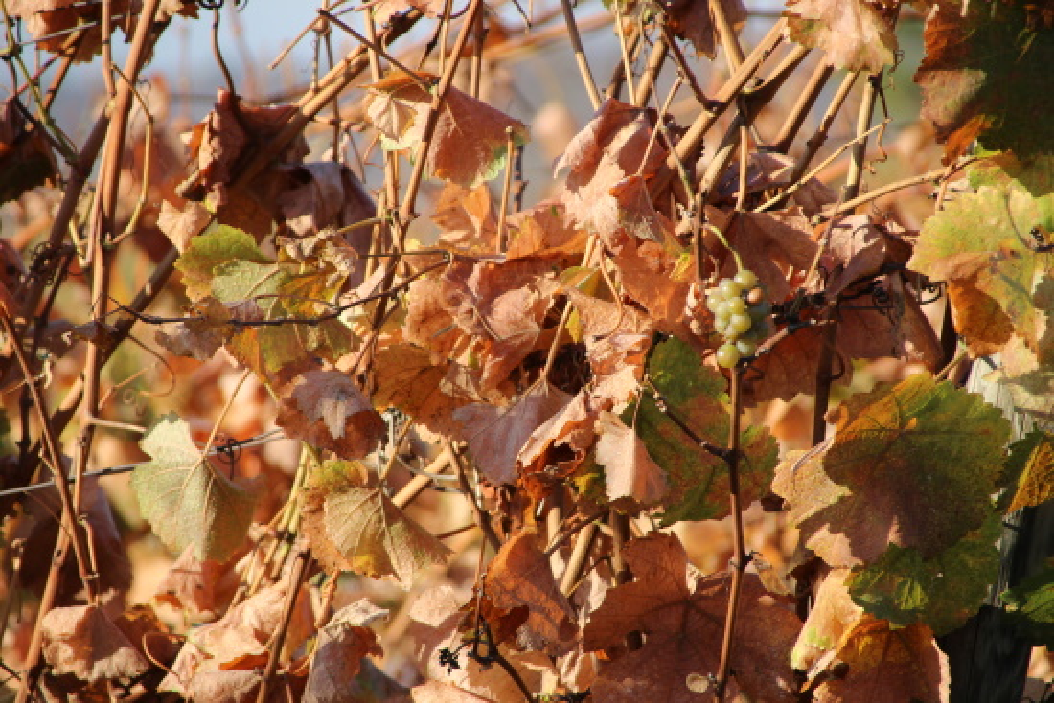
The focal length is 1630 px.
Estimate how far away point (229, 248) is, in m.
1.052
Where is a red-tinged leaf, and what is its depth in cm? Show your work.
Position in the image: (897, 472)
Opposite edges: (794, 523), (1003, 418)
Span in pixels = √((1003 − 794)² + (523 − 418)²) = 234 px
Physical span ≈ 13.3 cm
Distance from the camera = focal length × physical span ÷ span in pixels = 1630 × 13.3 ÷ 234 = 92.6 cm
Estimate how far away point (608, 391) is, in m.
0.929
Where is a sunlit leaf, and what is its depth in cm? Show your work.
Position in the image: (190, 495)
Opposite edges: (148, 431), (230, 552)
Span in pixels = √((230 − 148)² + (552 − 431)²) = 146 px
Physical span ≈ 10.3 cm
Distance from the camera = focal length × physical span ÷ span in pixels = 1630 × 10.3 ÷ 146 = 115.0 cm
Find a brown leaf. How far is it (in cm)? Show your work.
Position in the image: (453, 135)
Opposite edges: (366, 96), (506, 156)
Span in pixels = √((506 − 366)² + (156 − 96)²) = 152 px
Physical span ≈ 10.0 cm
Distance from the camera = focal length × physical span ÷ span in pixels = 1630 × 10.0 ÷ 152 = 107.2 cm
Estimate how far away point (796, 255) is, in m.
0.983
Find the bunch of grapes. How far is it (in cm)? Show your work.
Position in the image: (738, 317)
Opposite edges: (733, 366), (742, 269)
Span in pixels = √((742 − 733)² + (366 − 269)²) = 97 px
Physical span ≈ 4.9 cm
Distance from the camera = focal length × physical span ÷ span in pixels = 1630 × 4.9 ÷ 97 = 82.3 cm
